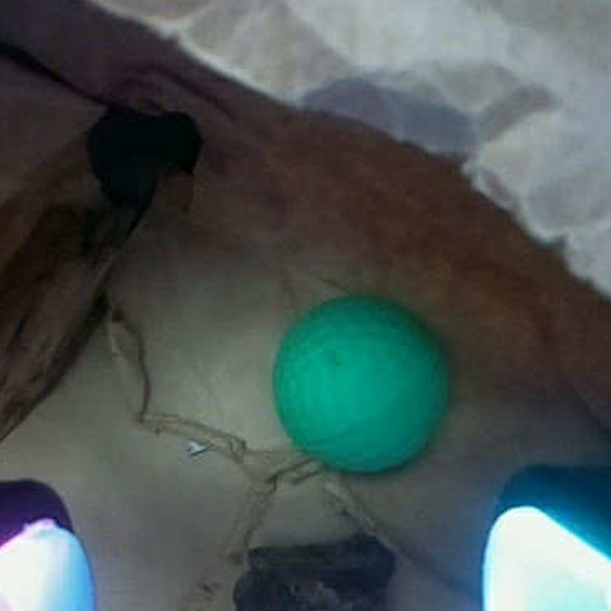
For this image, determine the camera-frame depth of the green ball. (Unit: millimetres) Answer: 118
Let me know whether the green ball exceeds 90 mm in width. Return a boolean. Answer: false
